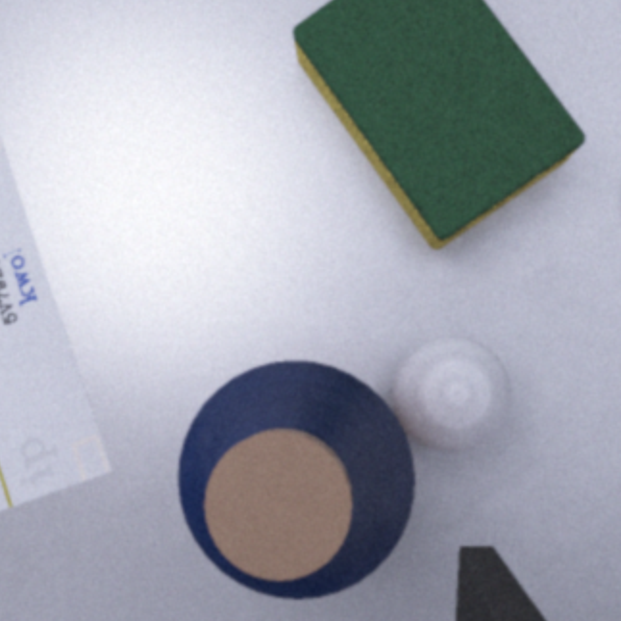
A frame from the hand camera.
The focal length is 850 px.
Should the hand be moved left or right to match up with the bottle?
right
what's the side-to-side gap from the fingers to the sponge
right 6.9 cm
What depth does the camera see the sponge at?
30.9 cm
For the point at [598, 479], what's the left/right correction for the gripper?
right 13.5 cm
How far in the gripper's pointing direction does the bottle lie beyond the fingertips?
4.0 cm
